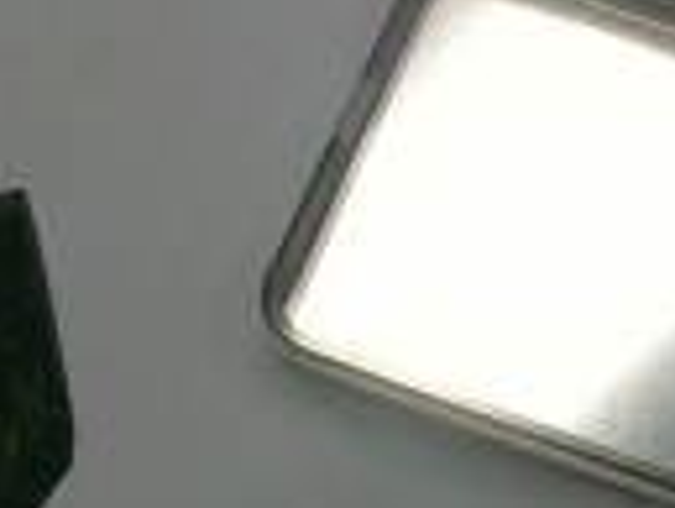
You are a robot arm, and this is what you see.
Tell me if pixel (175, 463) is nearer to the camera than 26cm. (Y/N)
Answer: Y
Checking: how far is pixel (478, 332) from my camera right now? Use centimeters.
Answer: around 17.1cm
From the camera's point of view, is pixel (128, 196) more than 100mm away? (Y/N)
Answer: Y
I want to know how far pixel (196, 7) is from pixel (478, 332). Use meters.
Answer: around 0.072m
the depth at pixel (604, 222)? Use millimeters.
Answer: around 176mm
